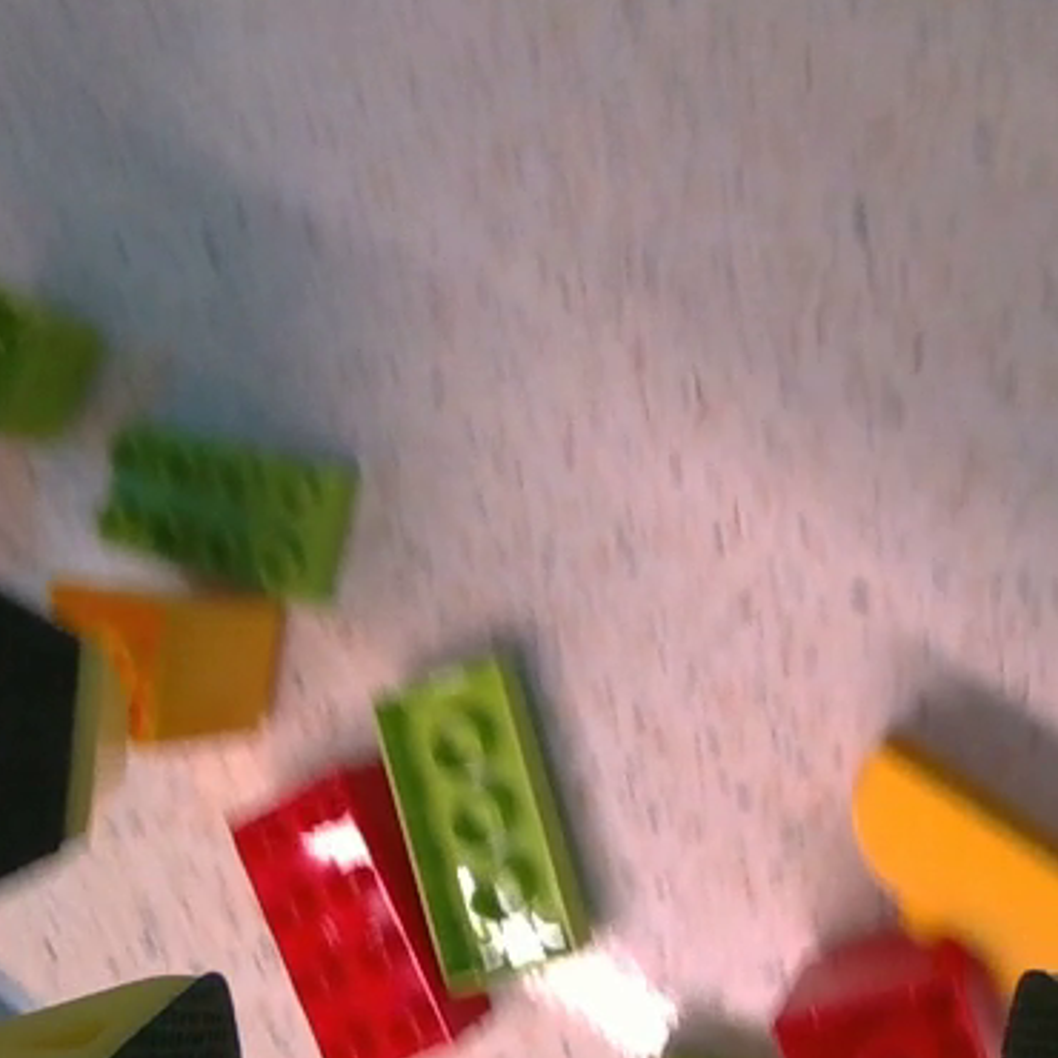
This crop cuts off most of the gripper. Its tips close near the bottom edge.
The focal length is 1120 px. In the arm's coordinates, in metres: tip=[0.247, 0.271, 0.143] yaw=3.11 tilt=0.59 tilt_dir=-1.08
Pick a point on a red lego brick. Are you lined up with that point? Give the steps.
Red lego brick: pixel (890, 1019)
Where the gripper would land: (836, 817)
Offset right in the image ≈ 0.014 m
Offset up in the image ≈ -0.027 m
Image right, in the arm's axes = (cos(yaw), sin(yaw)) = (cos(3.11), sin(3.11)) = (-1.000, 0.032)
Image up, in the arm's axes = (-sin(yaw), cos(yaw)) = (-0.032, -1.000)
Move = offset right × image right + offset up × image up = 0.014 × (-1.000, 0.032) + (-0.027) × (-0.032, -1.000) = (-0.013, 0.027) m
Target = tip + move = (0.247, 0.271) + (-0.013, 0.027) = (0.234, 0.298) m
Distance to move = √((-0.013)² + 0.027²) = 0.030 m
Lined up (within 0.02 m)? 0.030 ≥ 0.02, so no
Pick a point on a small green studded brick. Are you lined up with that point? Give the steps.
Small green studded brick: pixel (12, 361)
Where the gripper would land: (836, 817)
Offset right in the image ≈ -0.189 m
Offset up in the image ≈ 0.104 m
Image right, in the arm's axes = (cos(yaw), sin(yaw)) = (cos(3.11), sin(3.11)) = (-1.000, 0.032)
Image up, in the arm's axes = (-sin(yaw), cos(yaw)) = (-0.032, -1.000)
Move = offset right × image right + offset up × image up = -0.189 × (-1.000, 0.032) + 0.104 × (-0.032, -1.000) = (0.186, -0.110) m
Target = tip + move = (0.247, 0.271) + (0.186, -0.110) = (0.433, 0.161) m
Distance to move = √(0.186² + (-0.110)²) = 0.216 m
Lined up (within 0.02 m)? 0.216 ≥ 0.02, so no
